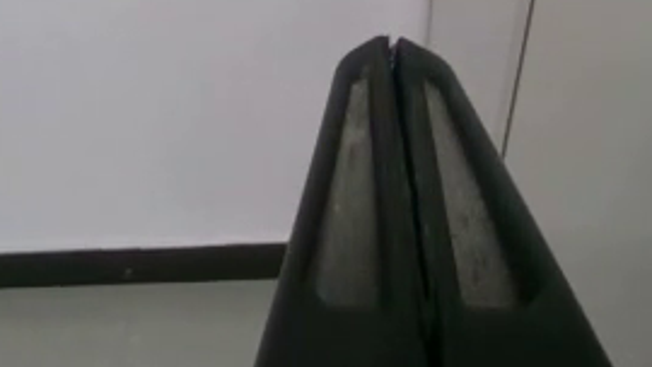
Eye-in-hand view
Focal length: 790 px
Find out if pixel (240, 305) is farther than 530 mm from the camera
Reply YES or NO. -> YES.
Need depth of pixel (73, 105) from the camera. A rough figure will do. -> 955 mm.
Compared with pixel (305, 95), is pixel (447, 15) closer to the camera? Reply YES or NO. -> YES.
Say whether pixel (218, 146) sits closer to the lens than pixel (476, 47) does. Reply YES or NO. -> NO.
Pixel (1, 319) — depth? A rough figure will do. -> 1138 mm.
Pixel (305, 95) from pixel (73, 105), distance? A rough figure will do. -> 282 mm.
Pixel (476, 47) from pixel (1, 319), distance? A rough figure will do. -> 817 mm.
